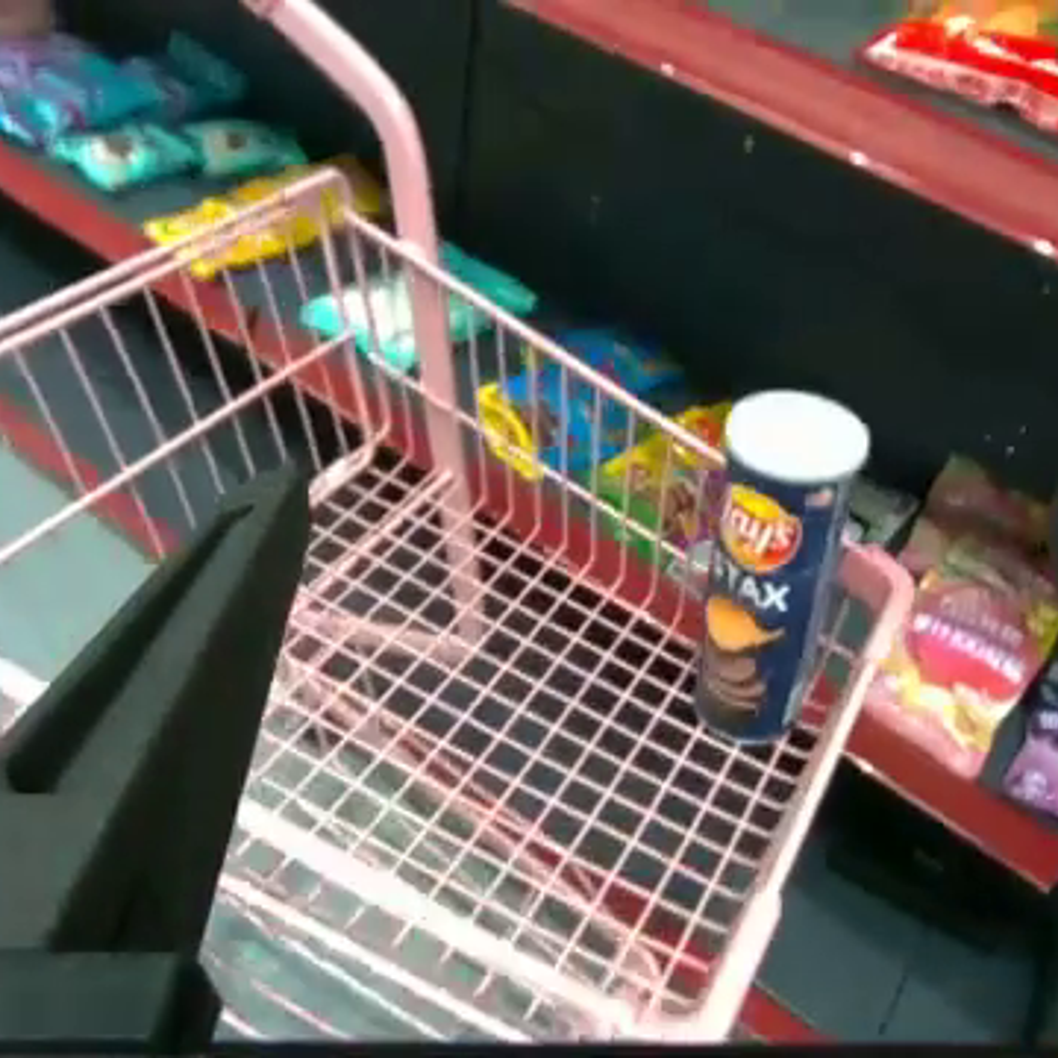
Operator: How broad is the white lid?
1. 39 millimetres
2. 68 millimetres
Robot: 2
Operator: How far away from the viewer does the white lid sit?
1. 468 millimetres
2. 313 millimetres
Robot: 1
